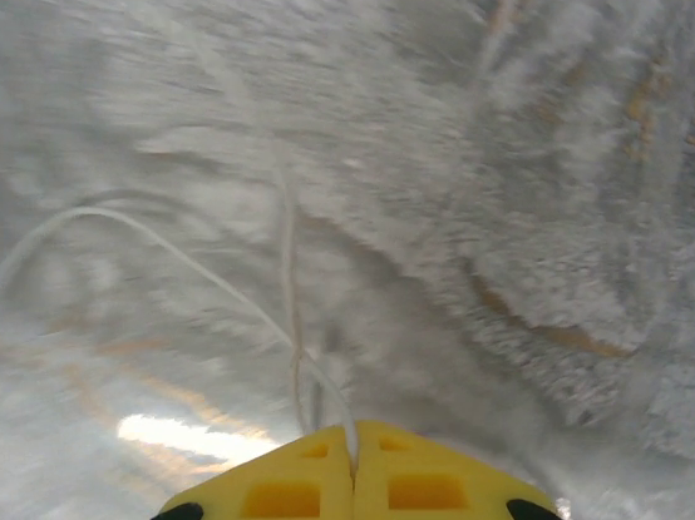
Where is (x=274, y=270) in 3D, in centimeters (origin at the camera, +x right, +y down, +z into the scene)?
(-1.7, 0.2, 11.4)

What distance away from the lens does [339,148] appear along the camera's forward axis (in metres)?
0.108

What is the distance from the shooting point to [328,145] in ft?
0.356

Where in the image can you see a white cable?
(192, 260)

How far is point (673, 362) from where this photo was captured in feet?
0.330

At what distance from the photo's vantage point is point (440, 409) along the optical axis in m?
0.110

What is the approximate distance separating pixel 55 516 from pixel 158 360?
0.057m

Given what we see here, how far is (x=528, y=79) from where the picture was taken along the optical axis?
100 millimetres

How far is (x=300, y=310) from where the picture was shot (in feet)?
0.372

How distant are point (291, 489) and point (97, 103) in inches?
3.92

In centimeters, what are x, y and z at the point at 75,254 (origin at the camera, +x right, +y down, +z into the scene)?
(-6.8, -0.1, 12.2)

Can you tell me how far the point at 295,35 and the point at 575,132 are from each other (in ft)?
0.206

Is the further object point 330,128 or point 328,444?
point 330,128

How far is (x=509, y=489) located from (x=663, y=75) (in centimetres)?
8.4

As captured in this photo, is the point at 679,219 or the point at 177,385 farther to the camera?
the point at 177,385

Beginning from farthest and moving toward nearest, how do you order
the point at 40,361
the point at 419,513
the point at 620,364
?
the point at 40,361 → the point at 620,364 → the point at 419,513

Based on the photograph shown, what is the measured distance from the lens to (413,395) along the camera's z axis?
0.364 feet

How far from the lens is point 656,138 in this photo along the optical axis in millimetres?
97
